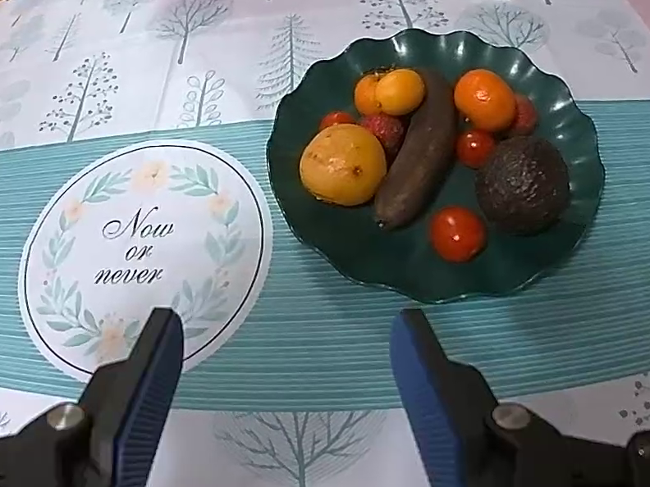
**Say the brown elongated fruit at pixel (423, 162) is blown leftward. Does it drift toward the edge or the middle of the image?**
the middle

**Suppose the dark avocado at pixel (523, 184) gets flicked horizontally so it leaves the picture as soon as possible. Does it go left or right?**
right

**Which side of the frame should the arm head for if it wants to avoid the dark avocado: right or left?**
left

